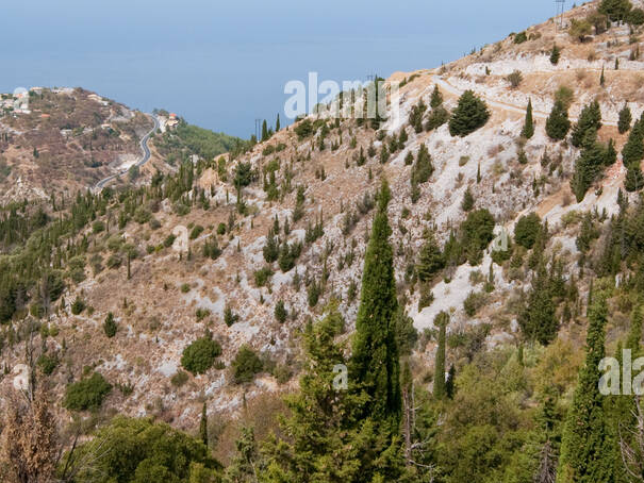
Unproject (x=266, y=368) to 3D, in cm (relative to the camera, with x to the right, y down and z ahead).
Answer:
(-291, 662, 4356)

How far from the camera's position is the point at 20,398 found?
67.3 feet

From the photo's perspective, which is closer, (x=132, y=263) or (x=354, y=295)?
(x=354, y=295)

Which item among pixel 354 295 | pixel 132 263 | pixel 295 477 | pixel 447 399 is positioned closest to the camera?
pixel 295 477

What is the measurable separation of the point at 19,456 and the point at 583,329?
915 inches

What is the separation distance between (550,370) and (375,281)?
1318cm

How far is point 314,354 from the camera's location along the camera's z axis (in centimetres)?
1561

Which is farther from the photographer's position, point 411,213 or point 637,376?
point 411,213

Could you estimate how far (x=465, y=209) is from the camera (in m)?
45.6

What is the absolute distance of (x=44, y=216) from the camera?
3035 inches

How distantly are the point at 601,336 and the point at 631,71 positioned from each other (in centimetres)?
3934

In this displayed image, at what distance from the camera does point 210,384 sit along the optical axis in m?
43.8

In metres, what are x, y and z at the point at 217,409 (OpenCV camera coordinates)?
(-5.27, 8.38, 42.03)

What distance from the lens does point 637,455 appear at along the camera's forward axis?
14568 mm

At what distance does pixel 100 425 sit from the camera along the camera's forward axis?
138 ft

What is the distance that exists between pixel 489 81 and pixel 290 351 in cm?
2494

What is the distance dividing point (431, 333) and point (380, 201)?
20.0 meters

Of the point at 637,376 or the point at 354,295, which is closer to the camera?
the point at 637,376

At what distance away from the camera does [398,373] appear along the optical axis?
17.5 m

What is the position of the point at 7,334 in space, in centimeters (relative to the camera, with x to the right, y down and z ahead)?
(-1950, 565, 5129)

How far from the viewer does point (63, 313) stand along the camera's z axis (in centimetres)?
5201

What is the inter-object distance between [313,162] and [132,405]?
2190cm

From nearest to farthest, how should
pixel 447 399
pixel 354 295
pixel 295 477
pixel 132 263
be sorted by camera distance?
pixel 295 477, pixel 447 399, pixel 354 295, pixel 132 263
